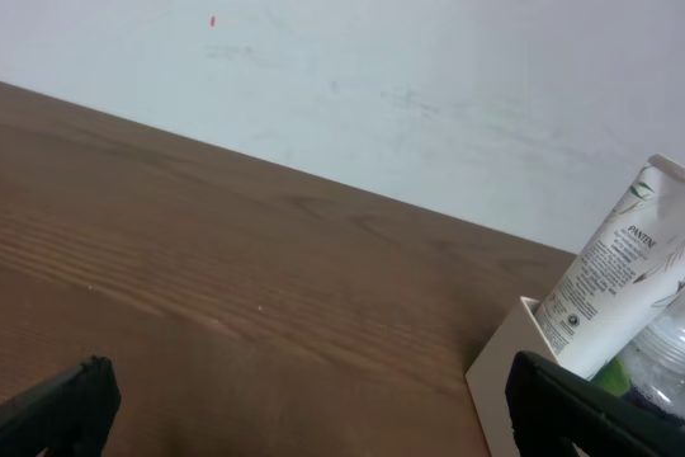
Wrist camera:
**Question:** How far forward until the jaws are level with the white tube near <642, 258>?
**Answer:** 135 mm

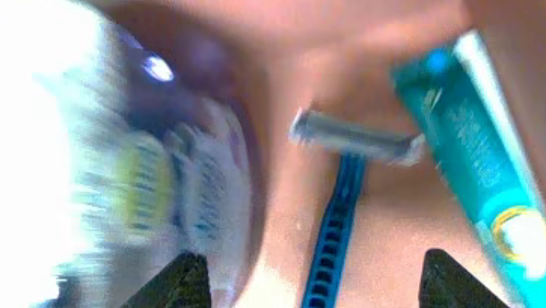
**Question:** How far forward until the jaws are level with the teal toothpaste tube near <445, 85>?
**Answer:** 84 mm

